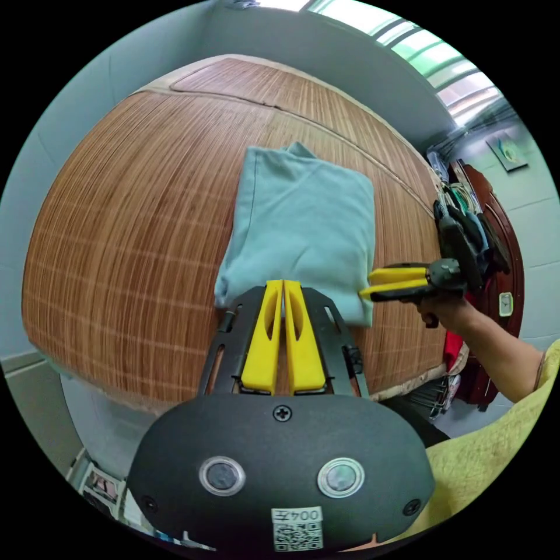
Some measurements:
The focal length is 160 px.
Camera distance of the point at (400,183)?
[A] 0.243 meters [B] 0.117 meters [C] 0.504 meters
C

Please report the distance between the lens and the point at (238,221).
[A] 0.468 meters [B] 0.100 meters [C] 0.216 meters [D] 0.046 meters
C

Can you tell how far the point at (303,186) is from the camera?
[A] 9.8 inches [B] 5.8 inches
A

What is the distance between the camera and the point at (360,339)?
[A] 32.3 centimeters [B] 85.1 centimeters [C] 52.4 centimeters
A

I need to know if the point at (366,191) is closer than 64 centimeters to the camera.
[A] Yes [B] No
A

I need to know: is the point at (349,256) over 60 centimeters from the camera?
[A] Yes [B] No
B

